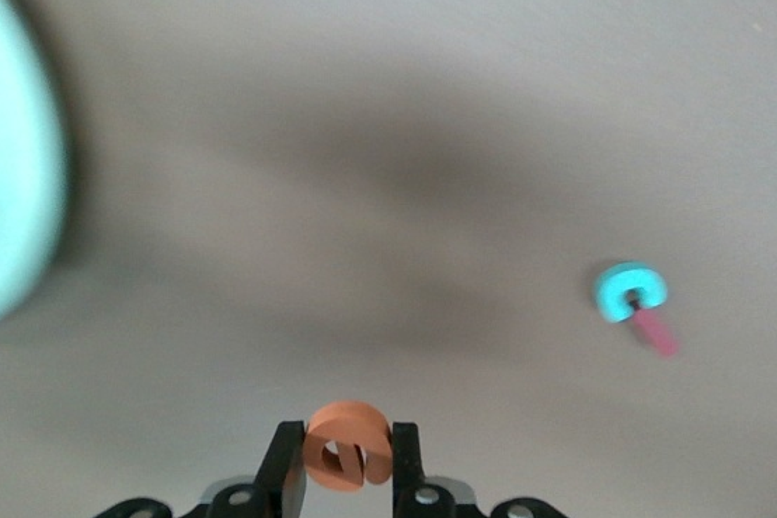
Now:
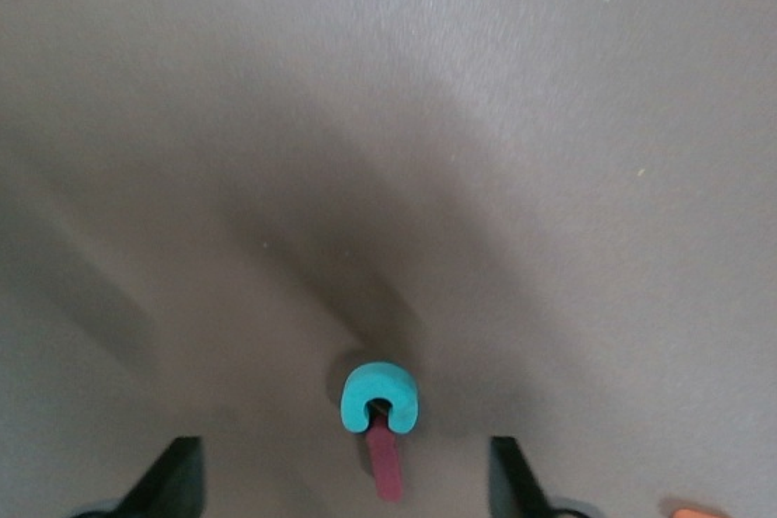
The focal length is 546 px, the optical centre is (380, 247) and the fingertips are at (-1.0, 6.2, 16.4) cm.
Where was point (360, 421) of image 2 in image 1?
[622, 311]
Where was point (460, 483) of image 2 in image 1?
[718, 320]
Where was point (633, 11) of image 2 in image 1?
out of view
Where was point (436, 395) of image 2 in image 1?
[668, 268]
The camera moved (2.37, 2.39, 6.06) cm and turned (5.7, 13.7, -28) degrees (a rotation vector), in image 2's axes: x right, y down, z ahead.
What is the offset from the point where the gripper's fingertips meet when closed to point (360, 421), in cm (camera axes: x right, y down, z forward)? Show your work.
In image 1: (622, 311)
Lens distortion: small
Without the rotation = (622, 311) rotated by (-5.7, -13.7, 28) degrees = (420, 432)
Parallax in x = 420 - 360 = 60 px
Pixels from centre = 420 - 380 = 40 px
Depth = (focal length · move right - pixels from centre · move ahead) / parallax = (546 · 2.37 - 40 · 6.06) / 60 = (1294.02 - 242.4) / 60 = 1051.62 / 60 = 17.5 cm
Right of the camera = (x - centre x) · depth / focal length = (360 - 380) · 17.5 / 546 = -0.6 cm
Down from the camera = (y - centre y) · depth / focal length = (421 - 247) · 17.5 / 546 = 5.6 cm
From the fingertips = (right, down, depth) - fingertips = (-0.6, 5.6, 17.5) - (-1.0, 6.2, 16.4) = (0.4, -0.6, 1.1) cm
Would closing now pinch that exact spot? maybe
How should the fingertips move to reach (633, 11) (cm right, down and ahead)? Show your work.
In image 1: out of view, so can't triangulate
Depth by eye ≈ 14.5 cm
Right of the camera = (x - centre x) · depth / focal length = (633 - 380) · 14.5 / 546 = 6.7 cm
Down from the camera = (y - centre y) · depth / focal length = (11 - 247) · 14.5 / 546 = -6.3 cm
From the fingertips = (right, down, depth) - fingertips = (6.7, -6.3, 14.5) - (-1.0, 6.2, 16.4) = (7.7, -12.5, -1.9) cm
Would closing now pinch that exact spot? no
